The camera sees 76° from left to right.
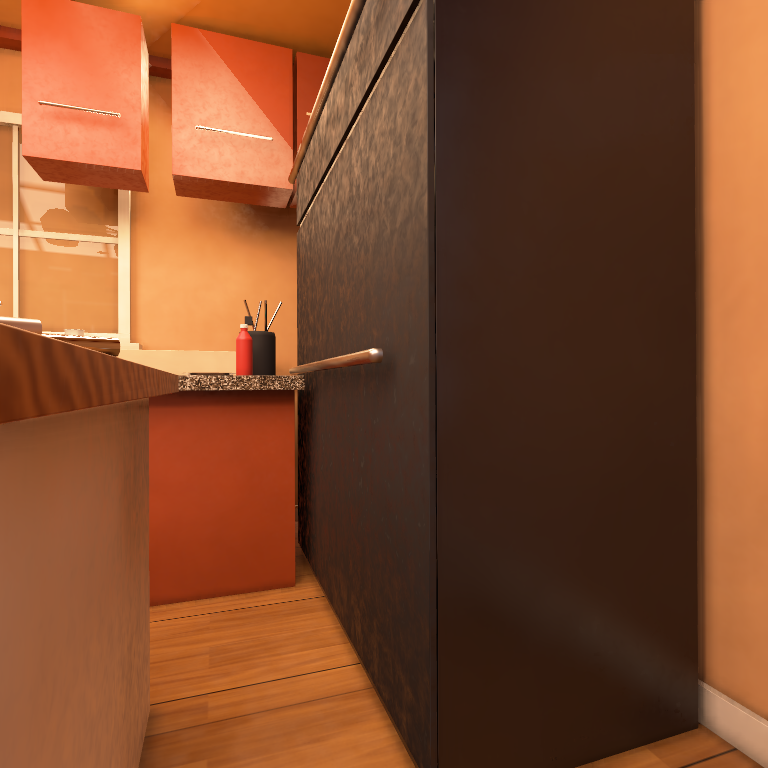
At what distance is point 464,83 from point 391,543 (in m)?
1.056

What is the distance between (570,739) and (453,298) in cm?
103.1

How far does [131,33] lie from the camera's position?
2415mm

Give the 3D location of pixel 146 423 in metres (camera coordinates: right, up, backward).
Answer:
(-0.622, -0.103, -1.279)

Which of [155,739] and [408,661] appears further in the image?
[155,739]

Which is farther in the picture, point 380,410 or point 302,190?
point 302,190

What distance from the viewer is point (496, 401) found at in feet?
3.453

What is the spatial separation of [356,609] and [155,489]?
3.202 feet

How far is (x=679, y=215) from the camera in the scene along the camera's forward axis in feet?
4.029

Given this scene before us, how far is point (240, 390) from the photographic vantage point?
2060 mm

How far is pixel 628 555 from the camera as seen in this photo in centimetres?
117.0

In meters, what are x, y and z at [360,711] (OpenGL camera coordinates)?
(-0.063, -0.881, -1.315)

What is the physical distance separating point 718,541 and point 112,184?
9.954 feet

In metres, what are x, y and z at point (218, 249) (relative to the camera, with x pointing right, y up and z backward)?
(-1.023, 0.831, -3.019)

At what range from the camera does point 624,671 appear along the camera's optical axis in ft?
3.823

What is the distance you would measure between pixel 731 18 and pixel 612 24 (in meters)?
0.315

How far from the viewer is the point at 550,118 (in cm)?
110.1

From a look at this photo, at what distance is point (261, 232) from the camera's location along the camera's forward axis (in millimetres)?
3104

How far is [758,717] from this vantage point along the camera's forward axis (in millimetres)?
1138

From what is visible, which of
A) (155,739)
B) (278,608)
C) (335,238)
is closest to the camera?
(155,739)

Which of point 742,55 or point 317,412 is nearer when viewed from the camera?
point 742,55

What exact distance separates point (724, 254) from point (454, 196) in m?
0.731

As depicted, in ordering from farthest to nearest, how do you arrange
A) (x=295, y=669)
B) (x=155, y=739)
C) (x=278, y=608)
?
(x=278, y=608) > (x=295, y=669) > (x=155, y=739)
